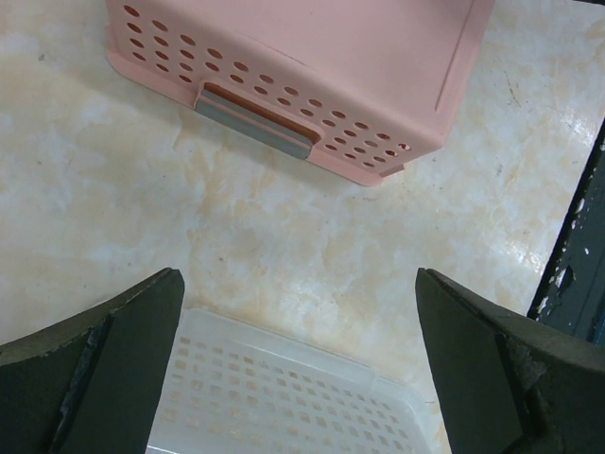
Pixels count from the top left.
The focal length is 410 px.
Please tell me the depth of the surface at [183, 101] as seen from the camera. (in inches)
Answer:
10.4in
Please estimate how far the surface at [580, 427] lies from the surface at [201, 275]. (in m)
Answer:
0.232m
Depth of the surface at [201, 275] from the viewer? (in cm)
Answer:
26.8cm
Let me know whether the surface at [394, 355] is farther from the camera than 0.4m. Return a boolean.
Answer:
False
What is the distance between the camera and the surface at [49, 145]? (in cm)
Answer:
24.5cm
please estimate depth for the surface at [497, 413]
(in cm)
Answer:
8.8cm
